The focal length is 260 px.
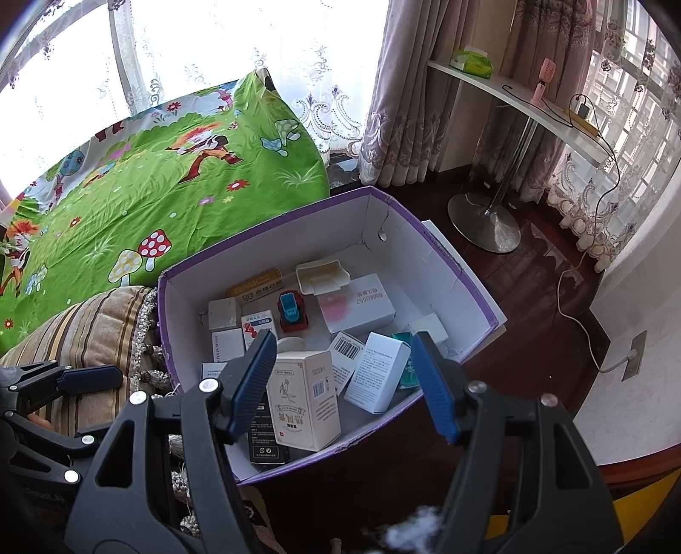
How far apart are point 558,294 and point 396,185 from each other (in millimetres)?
1016

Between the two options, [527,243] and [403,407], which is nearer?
[403,407]

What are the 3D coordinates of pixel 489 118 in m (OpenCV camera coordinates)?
(0.803, -0.815, 1.128)

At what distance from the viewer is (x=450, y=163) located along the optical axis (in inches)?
50.90

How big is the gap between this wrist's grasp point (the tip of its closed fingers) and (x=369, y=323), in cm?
19.6

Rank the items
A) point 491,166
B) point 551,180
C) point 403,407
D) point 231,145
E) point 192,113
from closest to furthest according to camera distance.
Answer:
point 403,407, point 231,145, point 192,113, point 551,180, point 491,166

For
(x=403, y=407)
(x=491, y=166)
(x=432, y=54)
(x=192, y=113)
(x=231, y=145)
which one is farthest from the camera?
(x=491, y=166)

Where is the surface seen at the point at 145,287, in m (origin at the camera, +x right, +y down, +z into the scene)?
(-0.244, 0.027, 0.251)

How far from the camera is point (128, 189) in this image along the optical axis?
1.180ft

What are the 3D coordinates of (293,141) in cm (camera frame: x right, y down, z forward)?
(-8.3, -20.1, 38.7)

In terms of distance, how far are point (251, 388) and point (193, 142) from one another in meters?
0.566

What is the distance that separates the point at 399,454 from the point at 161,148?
1.055 metres

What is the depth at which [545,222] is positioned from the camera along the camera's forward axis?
123.0cm

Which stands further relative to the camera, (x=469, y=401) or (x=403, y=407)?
(x=403, y=407)

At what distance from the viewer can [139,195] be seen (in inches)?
13.57

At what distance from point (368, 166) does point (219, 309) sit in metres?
0.970

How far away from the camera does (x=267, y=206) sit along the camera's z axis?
1.076 feet

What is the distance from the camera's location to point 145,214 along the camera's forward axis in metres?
0.316

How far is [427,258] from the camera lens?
31.5cm

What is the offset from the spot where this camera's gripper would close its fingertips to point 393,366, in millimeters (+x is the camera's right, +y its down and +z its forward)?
(50, 69, 126)

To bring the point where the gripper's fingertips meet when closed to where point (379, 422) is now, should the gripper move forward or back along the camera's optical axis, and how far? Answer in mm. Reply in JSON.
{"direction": "forward", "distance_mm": 63}

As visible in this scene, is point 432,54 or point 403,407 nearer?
point 403,407

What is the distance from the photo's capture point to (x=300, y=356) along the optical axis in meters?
0.229

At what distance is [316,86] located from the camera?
0.813m

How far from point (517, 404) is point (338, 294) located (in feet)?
0.918

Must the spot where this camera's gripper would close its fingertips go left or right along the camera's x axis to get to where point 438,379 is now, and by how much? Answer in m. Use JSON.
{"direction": "right", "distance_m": 0.032}

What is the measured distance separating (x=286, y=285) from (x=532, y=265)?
128.7 cm
